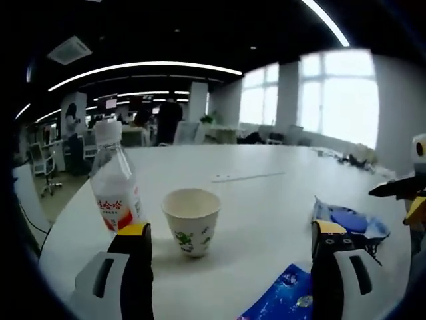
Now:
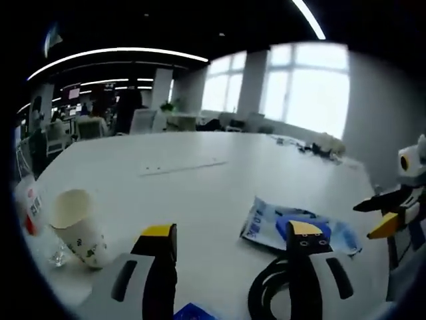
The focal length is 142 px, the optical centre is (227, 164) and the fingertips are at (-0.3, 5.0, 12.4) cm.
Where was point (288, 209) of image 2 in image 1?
[337, 207]
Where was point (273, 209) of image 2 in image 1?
[327, 207]
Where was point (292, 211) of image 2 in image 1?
[340, 208]
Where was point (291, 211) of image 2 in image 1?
[339, 208]
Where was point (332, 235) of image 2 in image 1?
[368, 226]
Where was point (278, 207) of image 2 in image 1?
[330, 205]
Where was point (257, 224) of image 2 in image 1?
[320, 215]
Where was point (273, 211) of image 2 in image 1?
[327, 208]
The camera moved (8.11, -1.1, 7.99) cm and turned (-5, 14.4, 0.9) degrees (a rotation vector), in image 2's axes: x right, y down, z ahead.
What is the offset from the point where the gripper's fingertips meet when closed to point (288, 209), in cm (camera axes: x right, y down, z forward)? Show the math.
Match in image 1: (337, 207)
Lens distortion: too large to triangulate
Depth ≈ 25.0 cm
Right of the camera ≈ 12.0 cm
Down from the camera ≈ 8.9 cm
From the fingertips = (right, down, depth) - fingertips = (12.0, 8.9, 25.0) - (-0.3, 5.0, 12.4) = (12.3, 3.9, 12.6) cm
Would closing now pinch that exact spot? no
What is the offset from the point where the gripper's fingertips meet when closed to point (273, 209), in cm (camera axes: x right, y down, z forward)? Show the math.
Match in image 1: (327, 207)
Lens distortion: too large to triangulate
Depth ≈ 24.9 cm
Right of the camera ≈ 8.8 cm
Down from the camera ≈ 8.5 cm
From the fingertips = (right, down, depth) - fingertips = (8.8, 8.5, 24.9) - (-0.3, 5.0, 12.4) = (9.1, 3.5, 12.5) cm
Would closing now pinch that exact spot? no
